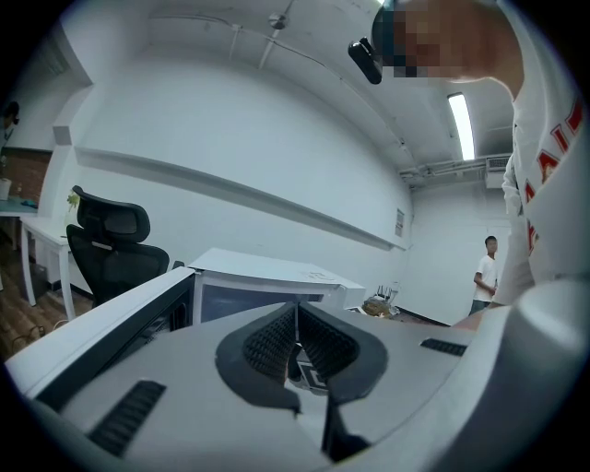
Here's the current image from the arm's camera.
Operator: Which lies at the greater depth: pixel (348, 159) or pixel (273, 249)?
(A) pixel (273, 249) (B) pixel (348, 159)
Robot: B
Operator: Tell me the distance from the camera to pixel (416, 170).
(A) 2.07 m (B) 3.67 m
Robot: A
Operator: How far apart are pixel (311, 128) and pixel (206, 127) in real space, point to point?
(A) 1.13 m (B) 4.31 m (C) 0.58 m (D) 2.20 m
Robot: A
Operator: Tell me the distance from the camera to pixel (316, 187).
(A) 4.36 m (B) 2.52 m (C) 1.46 m
Robot: C
